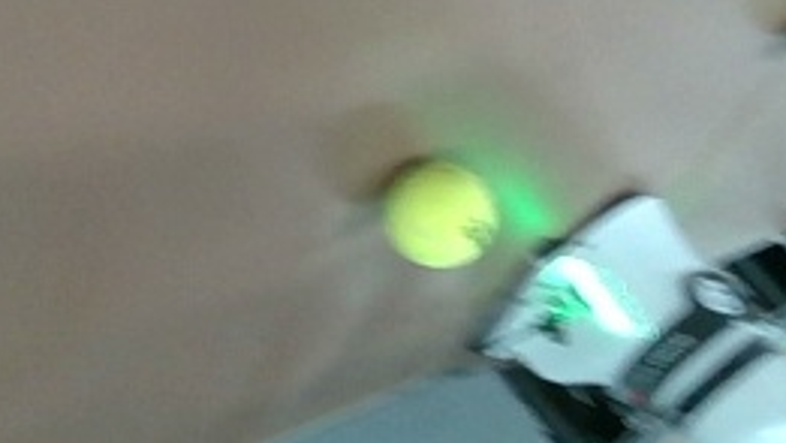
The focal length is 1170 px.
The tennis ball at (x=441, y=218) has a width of 0.070 m.
